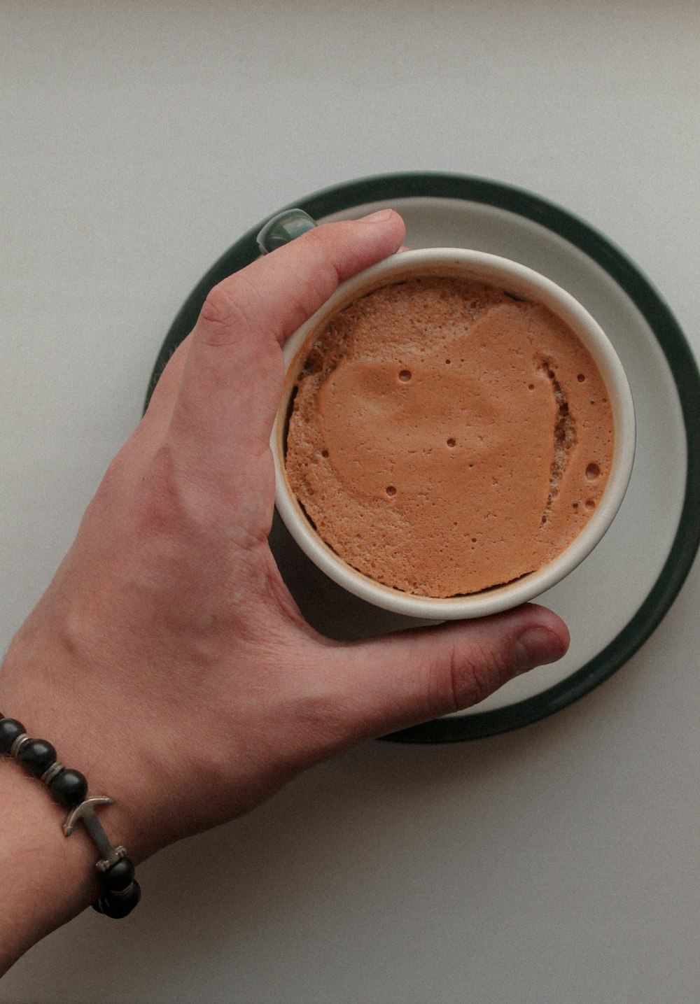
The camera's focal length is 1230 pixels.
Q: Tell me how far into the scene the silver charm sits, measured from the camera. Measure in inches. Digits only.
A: 11.5
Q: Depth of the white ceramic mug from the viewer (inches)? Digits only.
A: 11.6
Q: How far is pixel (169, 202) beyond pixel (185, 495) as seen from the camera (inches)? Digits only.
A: 2.6
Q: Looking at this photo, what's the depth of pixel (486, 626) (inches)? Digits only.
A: 11.5
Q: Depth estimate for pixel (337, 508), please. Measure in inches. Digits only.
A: 11.6
